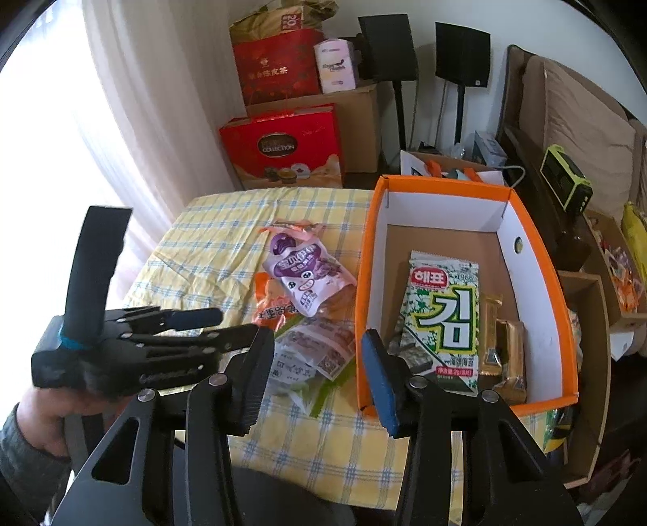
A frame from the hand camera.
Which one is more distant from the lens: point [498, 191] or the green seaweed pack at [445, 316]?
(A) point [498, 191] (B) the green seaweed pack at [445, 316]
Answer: A
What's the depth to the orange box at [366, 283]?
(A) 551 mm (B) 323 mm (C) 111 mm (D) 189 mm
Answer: D
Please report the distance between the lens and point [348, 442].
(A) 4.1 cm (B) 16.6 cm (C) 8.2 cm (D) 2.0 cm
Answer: B
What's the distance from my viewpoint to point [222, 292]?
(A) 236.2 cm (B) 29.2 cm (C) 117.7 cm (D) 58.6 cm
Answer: B
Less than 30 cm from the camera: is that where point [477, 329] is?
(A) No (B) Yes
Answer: B
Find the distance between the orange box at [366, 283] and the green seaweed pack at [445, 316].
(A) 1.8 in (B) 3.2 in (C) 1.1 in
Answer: B
